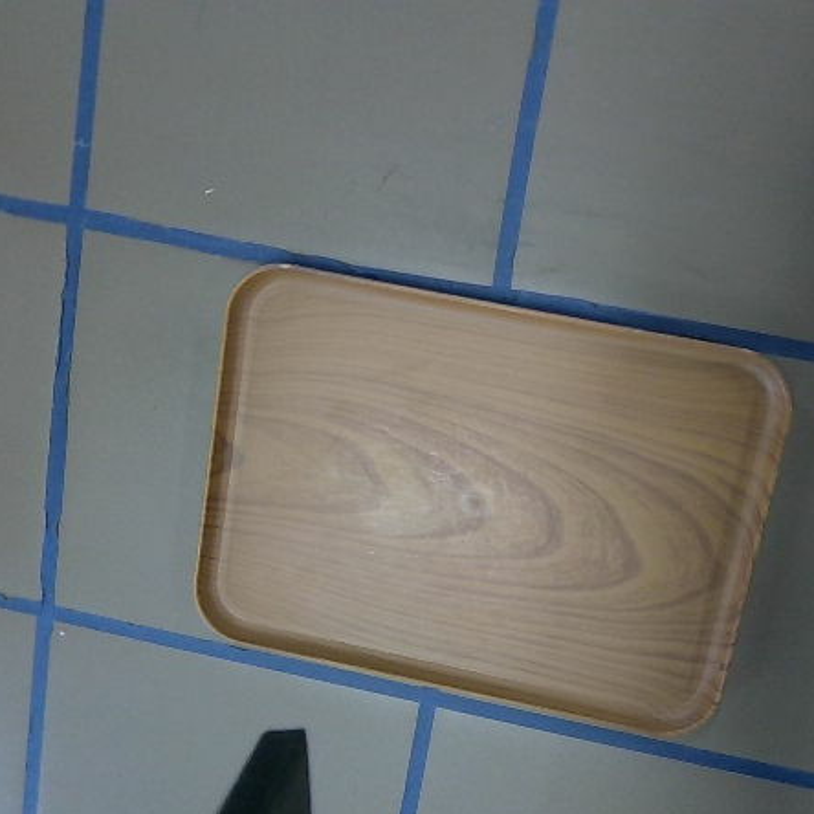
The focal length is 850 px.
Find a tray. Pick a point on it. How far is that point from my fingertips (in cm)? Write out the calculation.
Where the fingertips would meet: at (561, 747), depth ~ 16.0 cm
Tray: at (497, 503), depth ~ 47.5 cm
Forward = object depth - fingertip depth = 47.5 - 16.0 = 31.5 cm
Right of the fingertips ~ -1.3 cm
Down from the fingertips ~ -2.2 cm
Distance = sqrt(forward**2 + right**2 + down**2) = sqrt(31.5**2 + (-1.3)**2 + (-2.2)**2) = 31.6 cm
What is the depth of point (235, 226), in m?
0.465
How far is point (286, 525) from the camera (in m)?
0.490
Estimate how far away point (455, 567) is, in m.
0.484
